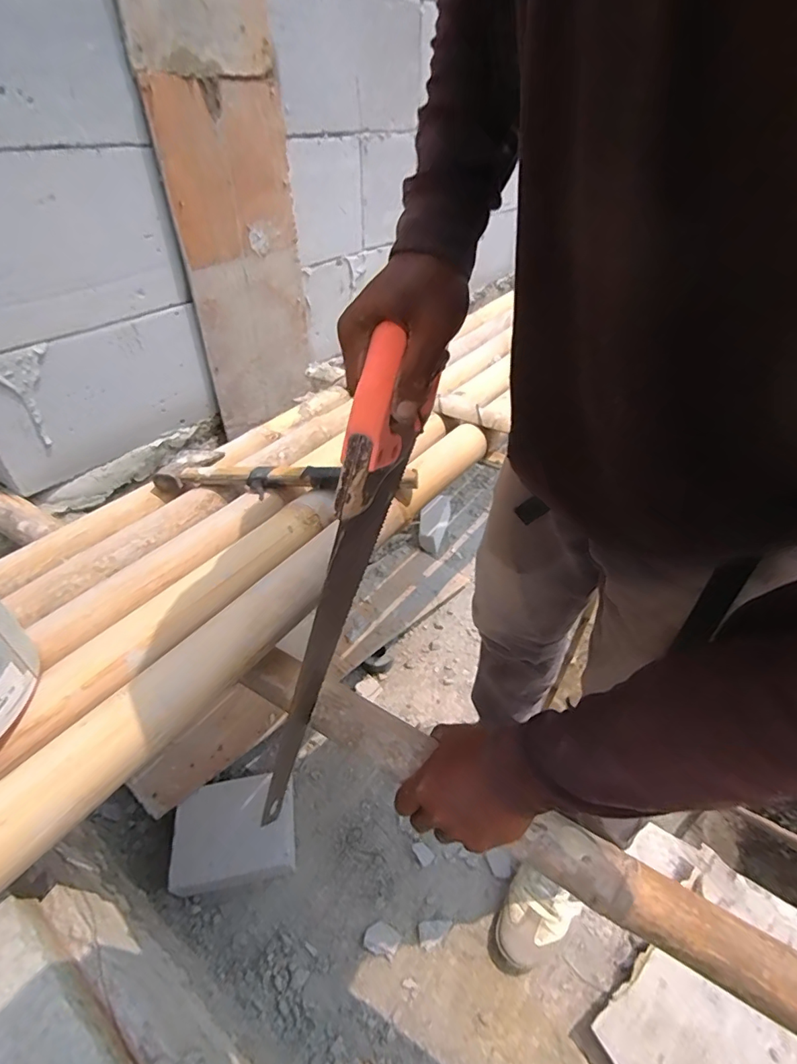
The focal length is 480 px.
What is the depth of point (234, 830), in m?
0.810
